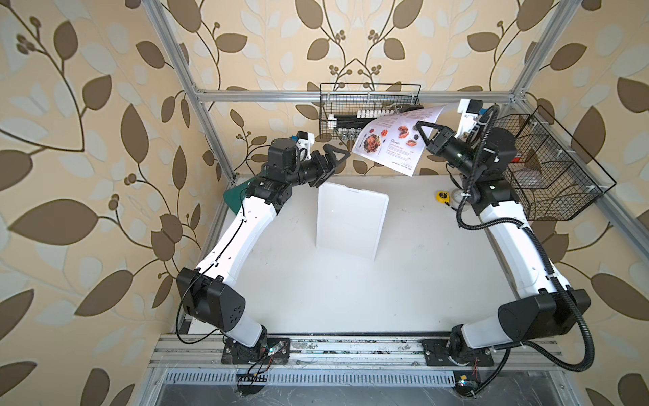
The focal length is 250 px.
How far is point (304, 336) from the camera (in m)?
0.788
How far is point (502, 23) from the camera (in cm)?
76.8
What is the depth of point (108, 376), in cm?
61.4
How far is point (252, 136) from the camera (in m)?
1.092
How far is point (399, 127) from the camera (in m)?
0.679
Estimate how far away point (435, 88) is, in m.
0.922
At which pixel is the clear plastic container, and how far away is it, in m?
(526, 179), 0.739 m
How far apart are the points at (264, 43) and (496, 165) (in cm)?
77.6
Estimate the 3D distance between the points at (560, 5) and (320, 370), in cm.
127.4
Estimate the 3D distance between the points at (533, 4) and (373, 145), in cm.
63.7
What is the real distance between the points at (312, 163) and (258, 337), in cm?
47.6
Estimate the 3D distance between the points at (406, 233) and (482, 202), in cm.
58.0
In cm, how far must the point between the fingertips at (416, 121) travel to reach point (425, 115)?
2.7
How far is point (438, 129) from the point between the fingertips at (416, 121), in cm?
6.4
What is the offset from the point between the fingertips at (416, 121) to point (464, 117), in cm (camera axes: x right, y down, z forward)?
8.8, 1.3, -6.9
